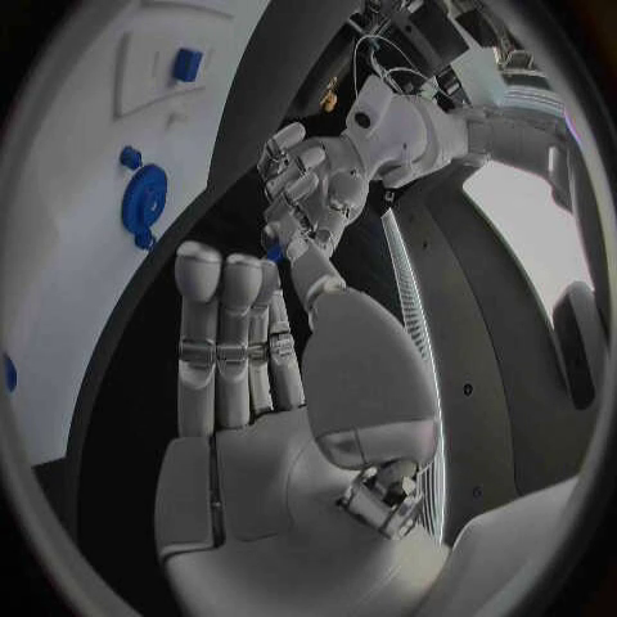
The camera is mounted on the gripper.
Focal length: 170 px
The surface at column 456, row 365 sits 112.9 cm from the camera.
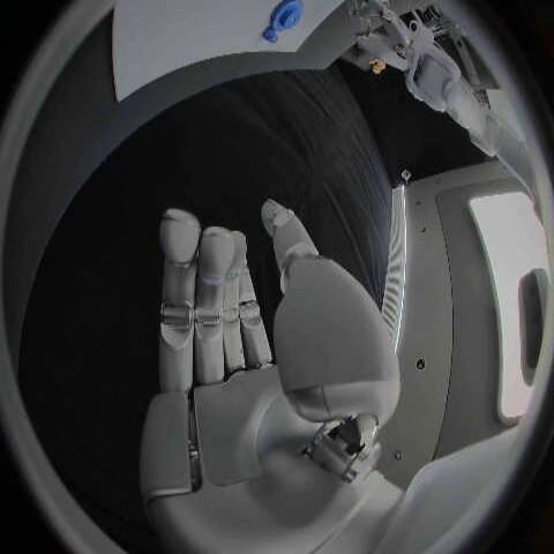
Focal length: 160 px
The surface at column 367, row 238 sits 139.4 cm from the camera.
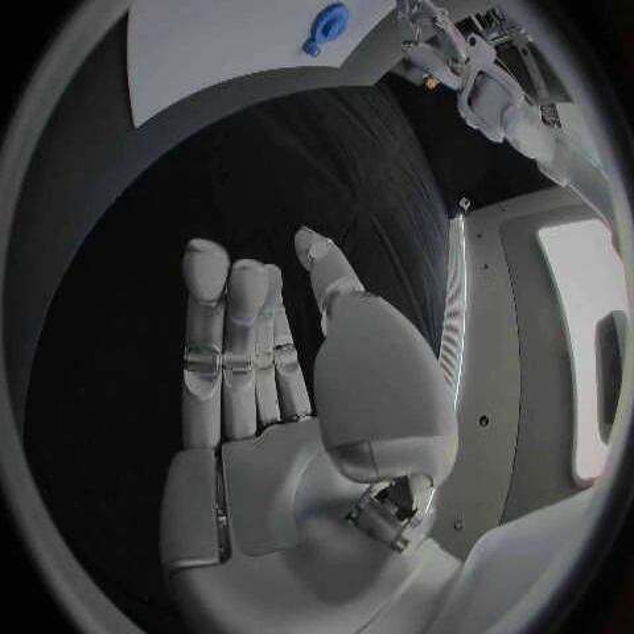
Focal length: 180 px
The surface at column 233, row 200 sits 51.7 cm from the camera.
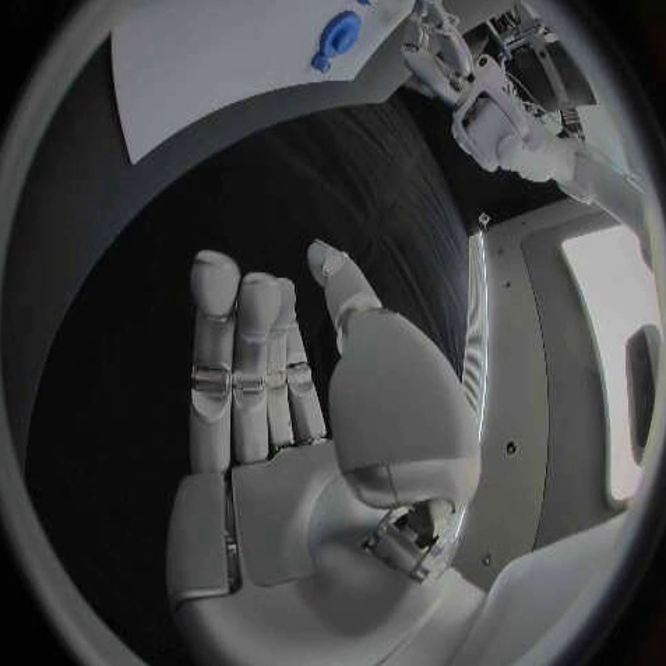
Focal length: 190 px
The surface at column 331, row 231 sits 77.5 cm from the camera.
